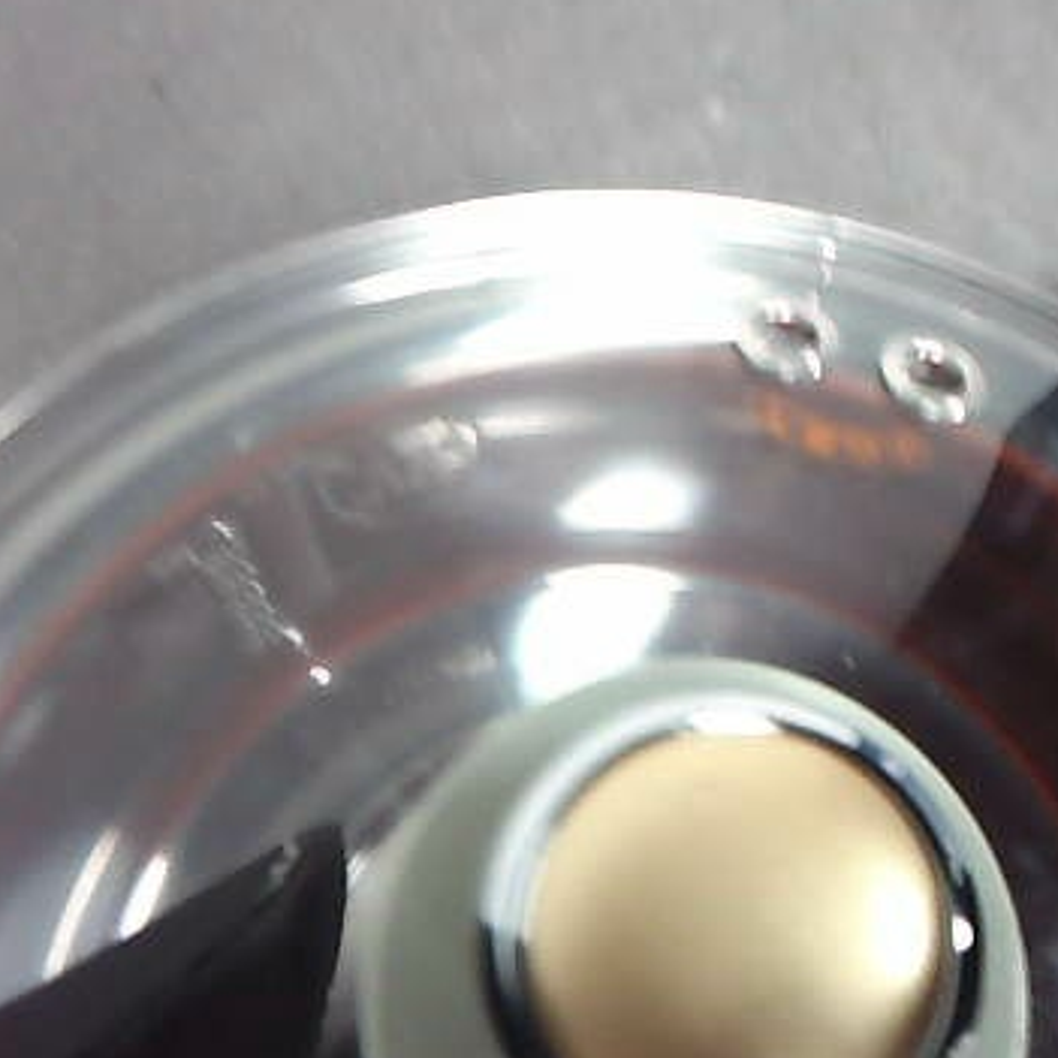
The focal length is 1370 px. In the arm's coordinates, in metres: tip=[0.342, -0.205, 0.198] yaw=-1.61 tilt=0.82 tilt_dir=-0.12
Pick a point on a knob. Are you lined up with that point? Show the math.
Knob: at (721, 978)
Where the gripper would land if lowered straight down: (715, 863)
Offset right in the image ≈ -0.001 m
Offset up in the image ≈ -0.014 m
Image right, in the arm's axes = (cos(yaw), sin(yaw)) = (cos(-1.61), sin(-1.61)) = (-0.039, -0.999)
Image up, in the arm's axes = (-sin(yaw), cos(yaw)) = (0.999, -0.039)
Move = offset right × image right + offset up × image up = -0.001 × (-0.039, -0.999) + (-0.014) × (0.999, -0.039) = (-0.014, 0.002) m
New position = tip + move = (0.342, -0.205) + (-0.014, 0.002) = (0.328, -0.203) m
Distance to move = √((-0.014)² + 0.002²) = 0.014 m
Lined up (within 0.02 m)? 0.014 < 0.02, so yes
